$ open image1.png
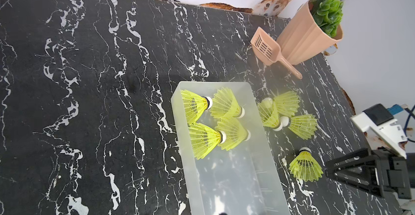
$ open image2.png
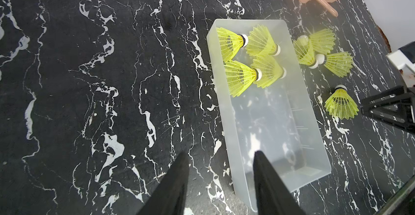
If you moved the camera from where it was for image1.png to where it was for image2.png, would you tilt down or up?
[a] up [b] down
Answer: [b]
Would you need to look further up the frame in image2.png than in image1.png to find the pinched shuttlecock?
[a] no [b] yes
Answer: [b]
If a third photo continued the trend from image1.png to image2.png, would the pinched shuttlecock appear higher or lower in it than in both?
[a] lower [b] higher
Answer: [b]
